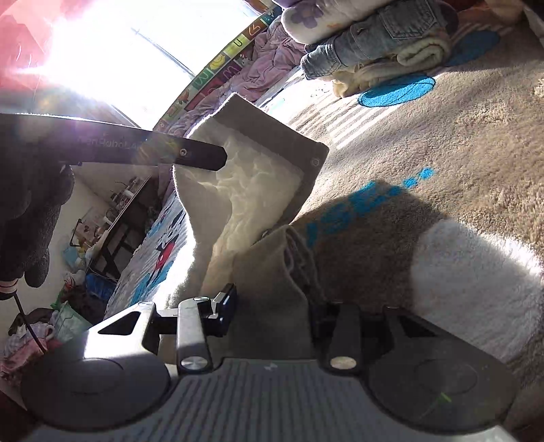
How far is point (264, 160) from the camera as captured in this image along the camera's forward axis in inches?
6.71

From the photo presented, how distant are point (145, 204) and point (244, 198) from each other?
7.080 ft

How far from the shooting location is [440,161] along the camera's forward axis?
0.432ft

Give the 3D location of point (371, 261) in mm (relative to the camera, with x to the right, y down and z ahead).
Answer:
(57, 17, 132)

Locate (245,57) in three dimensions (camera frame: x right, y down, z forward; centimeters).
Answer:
(-15.7, -113.9, 139.9)

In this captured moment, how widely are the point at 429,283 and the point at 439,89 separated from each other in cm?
18.3

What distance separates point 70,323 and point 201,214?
1.463 metres

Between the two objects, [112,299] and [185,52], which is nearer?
[112,299]

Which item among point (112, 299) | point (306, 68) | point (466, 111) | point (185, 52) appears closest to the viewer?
point (466, 111)

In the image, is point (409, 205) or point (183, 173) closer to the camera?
point (409, 205)

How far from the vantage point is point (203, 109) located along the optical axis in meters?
1.497

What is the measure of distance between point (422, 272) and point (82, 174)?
2721 mm

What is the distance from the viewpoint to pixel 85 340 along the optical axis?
0.057m

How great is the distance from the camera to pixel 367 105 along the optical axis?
0.824ft

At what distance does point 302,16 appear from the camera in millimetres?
248

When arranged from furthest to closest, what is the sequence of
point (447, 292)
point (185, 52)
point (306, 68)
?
point (185, 52) > point (306, 68) > point (447, 292)

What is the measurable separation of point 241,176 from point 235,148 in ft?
0.067

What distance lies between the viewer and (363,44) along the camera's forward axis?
22.7 cm

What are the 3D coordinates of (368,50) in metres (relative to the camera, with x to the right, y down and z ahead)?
(0.118, -0.214, 0.232)

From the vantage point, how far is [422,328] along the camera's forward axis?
0.070m

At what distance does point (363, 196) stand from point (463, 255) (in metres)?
0.087

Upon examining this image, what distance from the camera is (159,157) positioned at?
13.4 centimetres

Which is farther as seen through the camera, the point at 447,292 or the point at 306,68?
the point at 306,68
